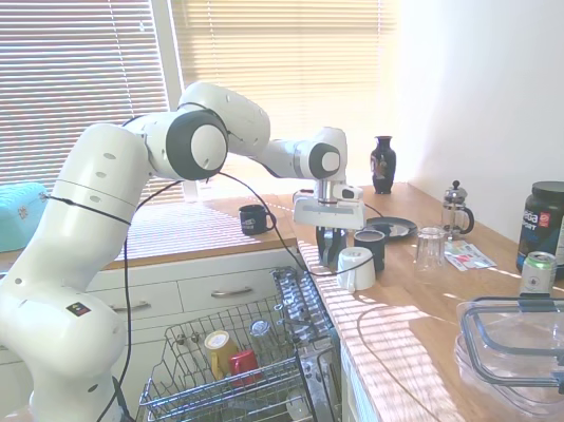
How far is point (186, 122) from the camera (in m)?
0.61
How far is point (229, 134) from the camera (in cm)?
73.6
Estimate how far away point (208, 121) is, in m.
0.62
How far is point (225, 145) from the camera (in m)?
0.65
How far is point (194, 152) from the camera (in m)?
0.61
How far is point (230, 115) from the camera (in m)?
0.72
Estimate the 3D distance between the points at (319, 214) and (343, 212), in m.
0.07
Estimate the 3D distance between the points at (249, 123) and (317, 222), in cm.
40.9
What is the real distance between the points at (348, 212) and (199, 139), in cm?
53.6
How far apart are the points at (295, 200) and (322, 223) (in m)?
0.10
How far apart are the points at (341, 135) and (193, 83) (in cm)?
42.8
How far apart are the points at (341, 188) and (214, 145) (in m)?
0.47
